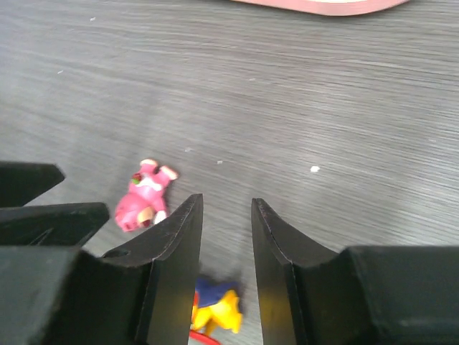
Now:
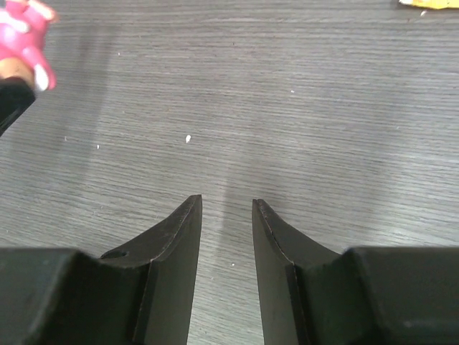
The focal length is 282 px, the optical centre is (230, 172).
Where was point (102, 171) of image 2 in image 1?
[220, 186]
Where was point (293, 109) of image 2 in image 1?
[432, 158]
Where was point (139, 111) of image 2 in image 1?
[266, 135]
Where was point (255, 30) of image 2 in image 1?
[398, 76]
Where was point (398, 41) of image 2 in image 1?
out of view
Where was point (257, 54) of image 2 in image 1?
[397, 100]
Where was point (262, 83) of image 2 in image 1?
[400, 128]
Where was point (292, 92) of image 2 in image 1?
[432, 141]
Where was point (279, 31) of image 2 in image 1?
[424, 80]
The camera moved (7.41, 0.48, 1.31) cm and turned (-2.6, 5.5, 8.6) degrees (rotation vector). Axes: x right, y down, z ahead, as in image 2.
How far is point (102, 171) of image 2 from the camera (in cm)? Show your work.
In image 1: (220, 186)
Lens distortion: small
Without the rotation = (220, 186) rotated by (2.6, -5.5, -8.6) degrees = (194, 177)
Shift in x = 194 - 102 = 92 px
Pixels from centre = 194 - 230 = -36 px
Depth = (focal length · move right - pixels from centre · move ahead) / shift = (282 · 7.41 - (-36) · 1.31) / 92 = (2089.62 - (-47.16)) / 92 = 2136.78 / 92 = 23.2 cm
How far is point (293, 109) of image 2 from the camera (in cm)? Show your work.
In image 1: (432, 158)
Lens distortion: small
Without the rotation = (432, 158) rotated by (2.6, -5.5, -8.6) degrees = (390, 120)
Shift in x = 390 - 293 = 97 px
Pixels from centre = 390 - 230 = 160 px
Depth = (focal length · move right - pixels from centre · move ahead) / shift = (282 · 7.41 - 160 · 1.31) / 97 = (2089.62 - 209.6) / 97 = 1880.02 / 97 = 19.4 cm
